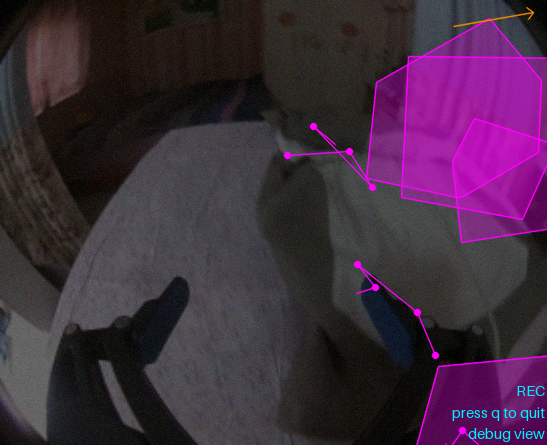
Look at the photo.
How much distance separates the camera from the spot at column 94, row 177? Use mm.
1314 mm
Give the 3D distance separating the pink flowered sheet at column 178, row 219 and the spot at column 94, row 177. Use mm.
1804 mm
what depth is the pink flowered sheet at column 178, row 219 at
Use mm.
267 mm
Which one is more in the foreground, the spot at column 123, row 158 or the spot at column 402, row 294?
The spot at column 402, row 294
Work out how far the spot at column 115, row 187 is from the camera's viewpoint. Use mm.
1426 mm
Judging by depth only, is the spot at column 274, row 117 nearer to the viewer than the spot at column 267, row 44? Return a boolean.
True
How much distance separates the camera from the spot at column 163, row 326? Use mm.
73 mm
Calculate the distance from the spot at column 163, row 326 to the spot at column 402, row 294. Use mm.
209 mm
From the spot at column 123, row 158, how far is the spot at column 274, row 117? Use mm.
1444 mm
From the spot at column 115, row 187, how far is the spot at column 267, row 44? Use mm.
2210 mm
